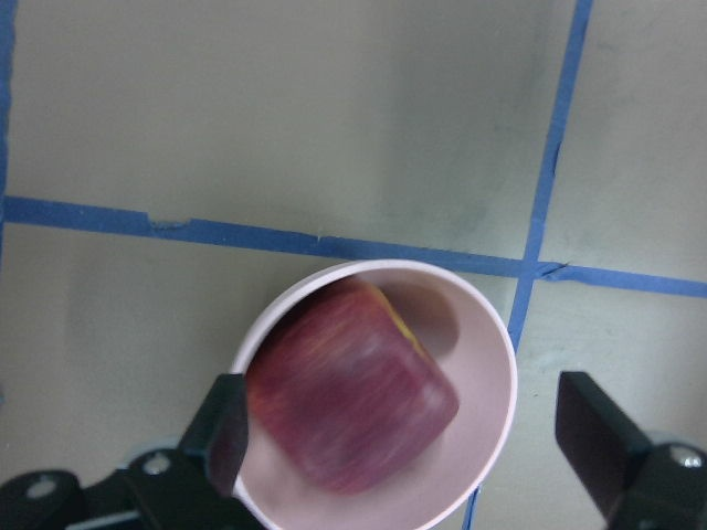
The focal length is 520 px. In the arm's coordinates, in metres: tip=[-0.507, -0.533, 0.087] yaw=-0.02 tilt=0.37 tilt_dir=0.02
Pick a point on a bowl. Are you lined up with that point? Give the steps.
Bowl: at (460, 328)
Where the gripper would land: (355, 344)
Offset right in the picture ≈ 0.055 m
Offset up in the picture ≈ -0.005 m (as if seen from straight overhead; perspective puts the point's pixel above the landing spot)
Picture right, in the arm's axes = (cos(yaw), sin(yaw)) = (cos(-0.02), sin(-0.02)) = (1.000, -0.020)
Picture up, in the arm's axes = (-sin(yaw), cos(yaw)) = (0.020, 1.000)
Move = offset right × picture right + offset up × picture up = 0.055 × (1.000, -0.020) + (-0.005) × (0.020, 1.000) = (0.055, -0.006) m
Goal = tip + move = (-0.507, -0.533) + (0.055, -0.006) = (-0.452, -0.539) m
Distance to move = √(0.055² + (-0.006)²) = 0.055 m
Lined up (within 0.02 m)? 0.055 ≥ 0.02, so no
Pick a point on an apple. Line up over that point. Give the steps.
Apple: at (349, 394)
Where the gripper would land: (355, 344)
Offset right in the picture ≈ -0.003 m
Offset up in the picture ≈ -0.019 m
Picture right, in the arm's axes = (cos(yaw), sin(yaw)) = (cos(-0.02), sin(-0.02)) = (1.000, -0.020)
Picture up, in the arm's axes = (-sin(yaw), cos(yaw)) = (0.020, 1.000)
Move = offset right × picture right + offset up × picture up = -0.003 × (1.000, -0.020) + (-0.019) × (0.020, 1.000) = (-0.003, -0.019) m
Goal = tip + move = (-0.507, -0.533) + (-0.003, -0.019) = (-0.510, -0.552) m
Distance to move = √((-0.003)² + (-0.019)²) = 0.019 m
Lined up before moving (within 0.02 m)? 0.019 < 0.02, so yes
